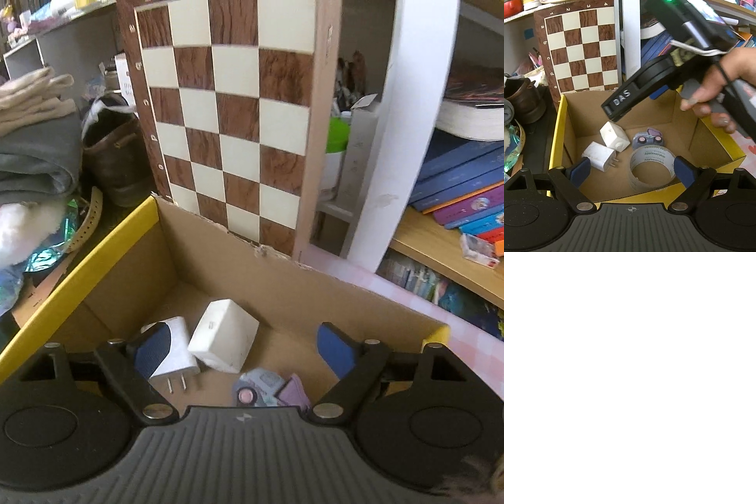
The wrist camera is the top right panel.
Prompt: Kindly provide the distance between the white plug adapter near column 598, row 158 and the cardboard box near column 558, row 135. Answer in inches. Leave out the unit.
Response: 3.8

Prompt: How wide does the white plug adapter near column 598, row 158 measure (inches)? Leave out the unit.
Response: 2.4

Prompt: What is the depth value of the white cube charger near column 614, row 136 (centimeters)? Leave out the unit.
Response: 29.8

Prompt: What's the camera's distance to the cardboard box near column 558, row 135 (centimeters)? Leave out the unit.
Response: 20.6

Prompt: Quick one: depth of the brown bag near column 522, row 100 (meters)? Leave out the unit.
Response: 0.280

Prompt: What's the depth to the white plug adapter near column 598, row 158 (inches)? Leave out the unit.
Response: 11.0

